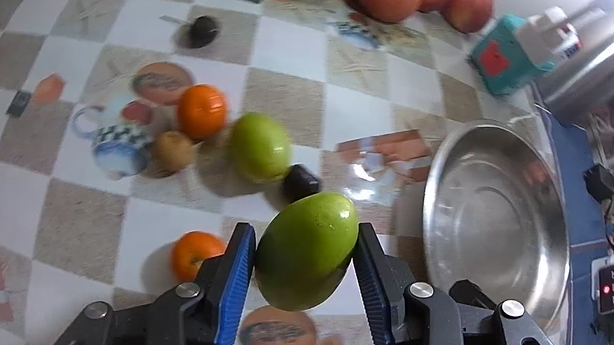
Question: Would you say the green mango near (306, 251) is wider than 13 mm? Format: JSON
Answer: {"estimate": true}

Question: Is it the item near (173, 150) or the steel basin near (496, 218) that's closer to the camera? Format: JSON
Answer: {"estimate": "item near (173, 150)"}

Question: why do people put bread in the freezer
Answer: Freezing slows mold and staling, so the bread keeps much longer.

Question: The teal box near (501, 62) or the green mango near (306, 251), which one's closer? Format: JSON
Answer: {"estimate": "green mango"}

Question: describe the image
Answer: A gripper with blue-lined fingers holds a green fruit over a checkered tablecloth with other fruits scattered on it and a metal bowl to the right.

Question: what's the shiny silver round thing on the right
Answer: It's an empty metal bowl.

